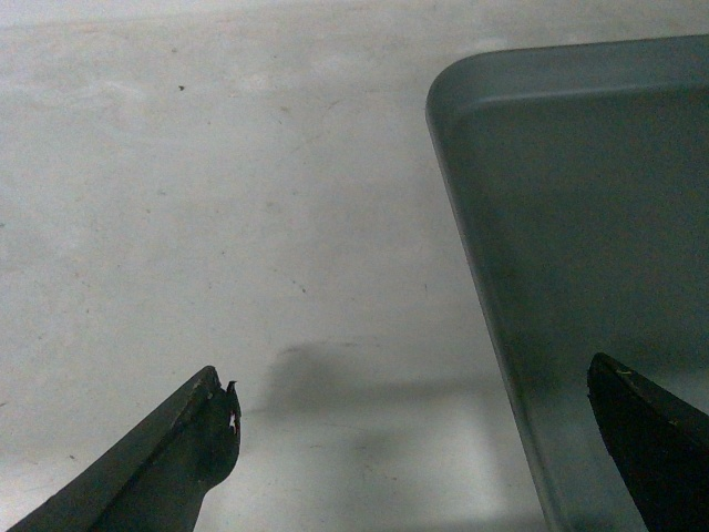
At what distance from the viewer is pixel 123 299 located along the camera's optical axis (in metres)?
0.130

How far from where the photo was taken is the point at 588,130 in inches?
6.73

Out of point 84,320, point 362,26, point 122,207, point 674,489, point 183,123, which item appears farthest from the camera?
point 362,26

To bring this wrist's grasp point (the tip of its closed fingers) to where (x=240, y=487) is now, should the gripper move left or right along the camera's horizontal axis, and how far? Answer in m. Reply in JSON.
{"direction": "left", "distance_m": 0.037}

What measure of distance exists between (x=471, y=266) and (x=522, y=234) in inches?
0.85

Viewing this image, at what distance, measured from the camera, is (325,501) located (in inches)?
3.97

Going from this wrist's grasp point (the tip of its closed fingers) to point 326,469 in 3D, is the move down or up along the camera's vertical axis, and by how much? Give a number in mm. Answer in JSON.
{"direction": "down", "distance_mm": 23}

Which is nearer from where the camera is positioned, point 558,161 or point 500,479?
point 500,479

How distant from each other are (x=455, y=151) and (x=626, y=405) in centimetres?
10.9

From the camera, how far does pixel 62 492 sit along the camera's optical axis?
0.066 m

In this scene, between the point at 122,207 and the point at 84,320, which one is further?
the point at 122,207

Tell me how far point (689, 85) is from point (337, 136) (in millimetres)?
154

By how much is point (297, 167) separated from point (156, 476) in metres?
0.111

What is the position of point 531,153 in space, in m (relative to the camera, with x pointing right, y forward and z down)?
(0.061, 0.163, -0.045)

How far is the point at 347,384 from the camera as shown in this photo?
11.4 cm

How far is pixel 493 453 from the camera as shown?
0.106m

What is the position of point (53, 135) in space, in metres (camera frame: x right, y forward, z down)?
(-0.118, 0.170, -0.053)

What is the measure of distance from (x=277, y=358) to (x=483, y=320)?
58 millimetres

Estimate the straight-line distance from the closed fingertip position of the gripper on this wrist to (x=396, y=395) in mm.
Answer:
15

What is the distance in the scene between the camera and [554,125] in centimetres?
17.2

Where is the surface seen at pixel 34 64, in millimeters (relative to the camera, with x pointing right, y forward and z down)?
(-143, 195, -92)

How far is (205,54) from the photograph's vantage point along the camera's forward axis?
0.197m

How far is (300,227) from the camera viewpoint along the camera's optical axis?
14.3 centimetres

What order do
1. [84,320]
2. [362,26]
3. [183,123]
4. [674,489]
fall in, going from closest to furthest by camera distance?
[674,489] < [84,320] < [183,123] < [362,26]

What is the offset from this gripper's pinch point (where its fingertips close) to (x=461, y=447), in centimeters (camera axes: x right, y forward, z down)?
(1.5, 0.7, 1.9)

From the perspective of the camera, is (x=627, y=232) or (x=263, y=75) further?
(x=263, y=75)

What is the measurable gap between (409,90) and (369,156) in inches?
1.62
